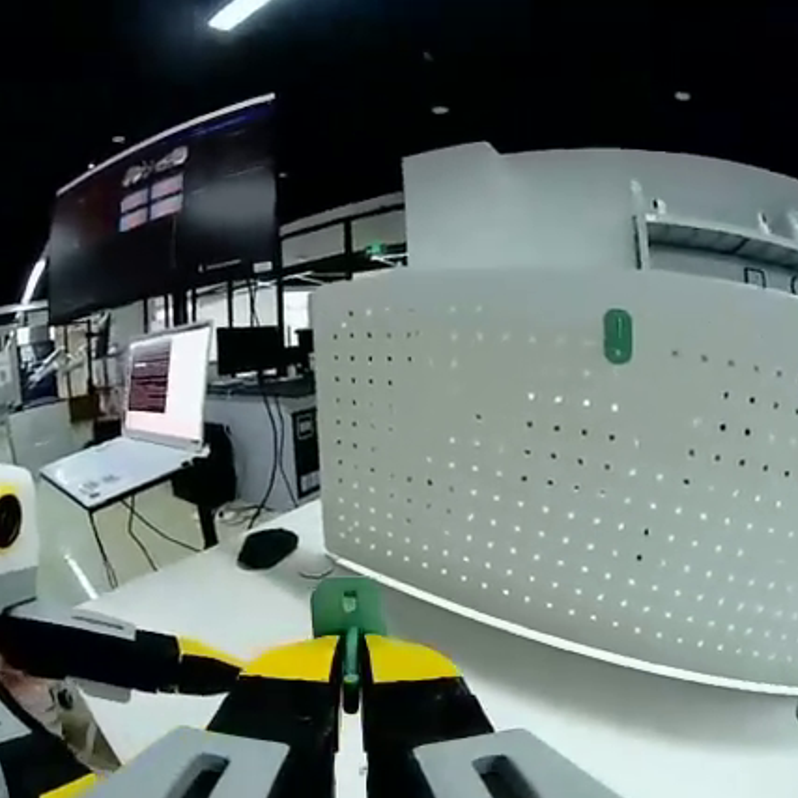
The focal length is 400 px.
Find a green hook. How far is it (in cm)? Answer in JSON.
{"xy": [344, 610], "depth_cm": 11.9}
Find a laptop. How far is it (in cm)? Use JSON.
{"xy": [144, 432], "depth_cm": 79.6}
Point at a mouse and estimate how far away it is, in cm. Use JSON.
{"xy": [266, 548], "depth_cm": 56.7}
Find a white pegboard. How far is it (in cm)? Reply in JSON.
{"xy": [660, 514], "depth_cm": 25.6}
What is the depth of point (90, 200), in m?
0.589
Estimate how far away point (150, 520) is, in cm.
240.4
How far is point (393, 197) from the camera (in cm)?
333.3
